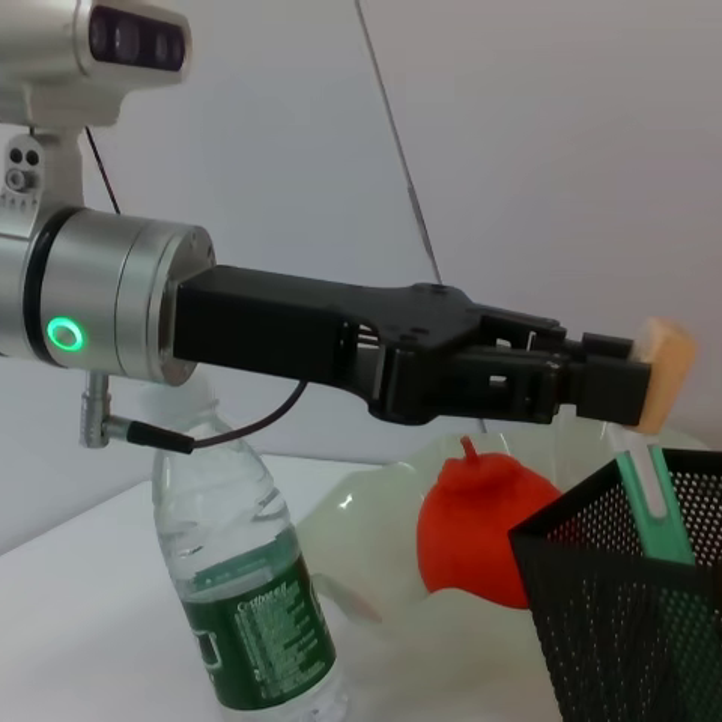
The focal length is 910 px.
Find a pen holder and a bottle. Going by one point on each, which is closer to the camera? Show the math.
Pen holder: at (641, 635), depth ≈ 26.8 cm
Bottle: at (226, 533), depth ≈ 39.1 cm
Depths: 26.8 < 39.1
Closer: pen holder
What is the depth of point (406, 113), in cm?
58.4
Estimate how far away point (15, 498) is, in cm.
87.5
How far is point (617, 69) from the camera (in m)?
0.467
